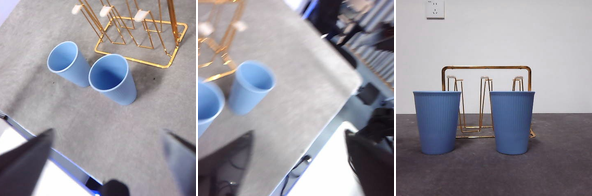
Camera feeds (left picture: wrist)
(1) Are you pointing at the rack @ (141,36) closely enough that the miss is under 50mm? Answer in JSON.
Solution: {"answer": false}
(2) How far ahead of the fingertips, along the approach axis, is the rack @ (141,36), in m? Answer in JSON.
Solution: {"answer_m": 0.402}
